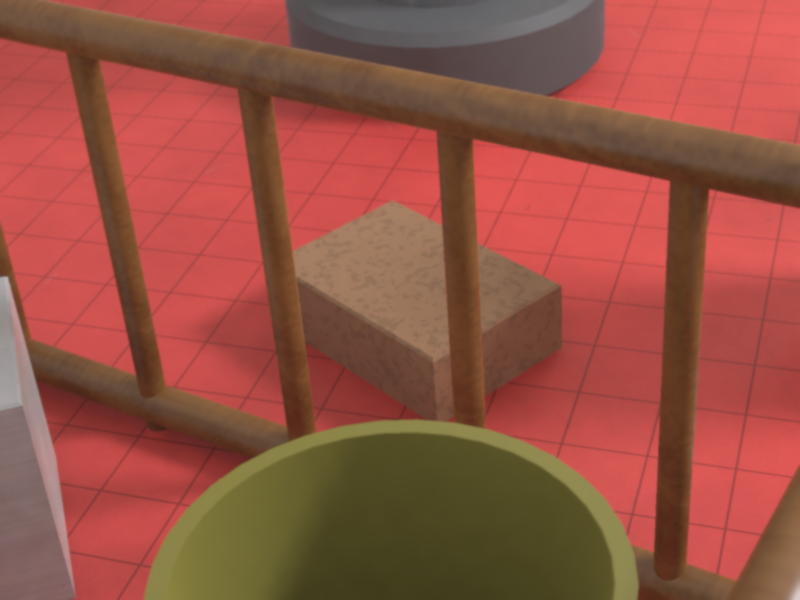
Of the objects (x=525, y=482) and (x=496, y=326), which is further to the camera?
(x=496, y=326)

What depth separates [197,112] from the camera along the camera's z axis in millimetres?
550

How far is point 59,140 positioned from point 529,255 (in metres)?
0.199

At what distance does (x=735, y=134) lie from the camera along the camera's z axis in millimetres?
251

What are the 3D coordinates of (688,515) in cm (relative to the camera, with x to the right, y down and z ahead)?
(6.2, 4.6, 30.3)

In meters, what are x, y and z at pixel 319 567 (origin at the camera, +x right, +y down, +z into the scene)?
(-0.013, 0.042, 0.220)

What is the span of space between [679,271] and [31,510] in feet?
0.506

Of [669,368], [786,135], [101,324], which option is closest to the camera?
[669,368]

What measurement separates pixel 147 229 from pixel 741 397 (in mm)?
208

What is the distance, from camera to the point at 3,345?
32.1cm

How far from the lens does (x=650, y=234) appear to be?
453mm

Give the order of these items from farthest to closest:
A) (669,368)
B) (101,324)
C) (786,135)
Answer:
(786,135), (101,324), (669,368)

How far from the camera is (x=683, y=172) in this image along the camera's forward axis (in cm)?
25.3

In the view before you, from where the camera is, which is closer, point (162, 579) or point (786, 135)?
point (162, 579)

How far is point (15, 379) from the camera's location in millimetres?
310

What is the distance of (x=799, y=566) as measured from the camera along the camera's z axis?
163 millimetres

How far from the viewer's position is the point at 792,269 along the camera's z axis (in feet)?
1.414

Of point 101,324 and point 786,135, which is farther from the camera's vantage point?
point 786,135

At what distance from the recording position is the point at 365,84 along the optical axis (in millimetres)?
283

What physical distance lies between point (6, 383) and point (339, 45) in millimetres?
252

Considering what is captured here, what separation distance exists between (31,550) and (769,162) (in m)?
0.187

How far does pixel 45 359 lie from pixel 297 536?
0.661 ft

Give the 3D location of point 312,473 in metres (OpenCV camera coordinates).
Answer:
(-0.013, 0.026, 0.213)
